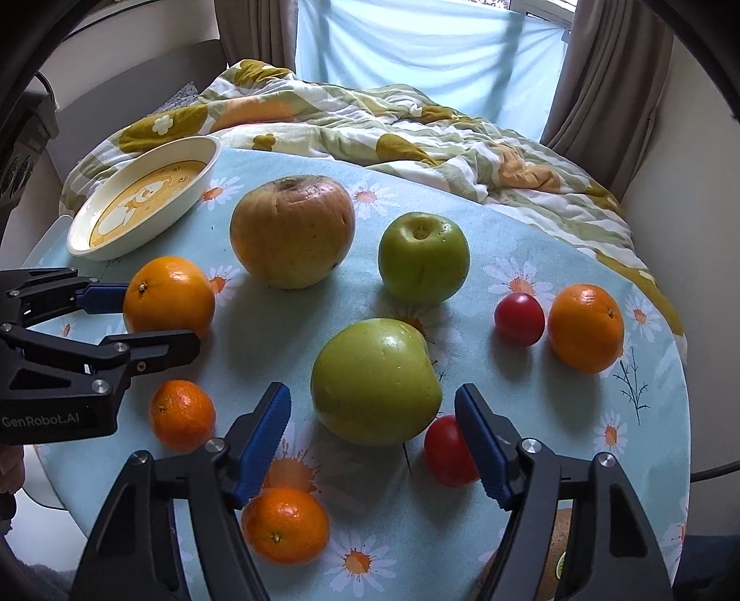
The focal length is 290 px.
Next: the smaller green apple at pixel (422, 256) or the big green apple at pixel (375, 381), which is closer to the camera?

The big green apple.

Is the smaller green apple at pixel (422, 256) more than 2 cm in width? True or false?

True.

